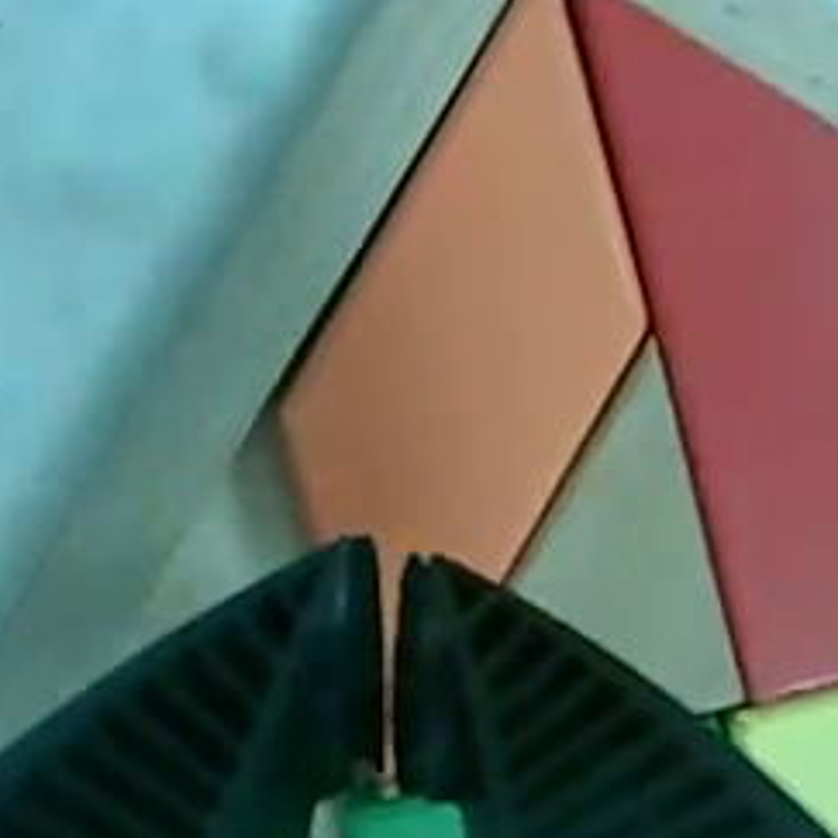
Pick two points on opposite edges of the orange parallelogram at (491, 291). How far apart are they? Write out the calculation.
True span ≈ 2.5 cm
Opposite edges: (379, 225), (626, 370)
Span in pixels = sqrt((626 - 379)^2 + (370 - 225)^2) = 286 px
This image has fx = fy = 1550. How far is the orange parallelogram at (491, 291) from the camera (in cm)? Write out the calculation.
Depth = focal length * true span / span in pixels = 1550 * 2.5 / 286 = 13.5 cm
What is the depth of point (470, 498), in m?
0.138
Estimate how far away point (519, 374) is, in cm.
13.8
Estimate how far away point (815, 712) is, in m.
0.140
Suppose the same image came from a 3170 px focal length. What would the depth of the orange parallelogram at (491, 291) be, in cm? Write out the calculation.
Depth = focal length * true span / span in pixels = 3170 * 2.5 / 286 = 27.7 cm
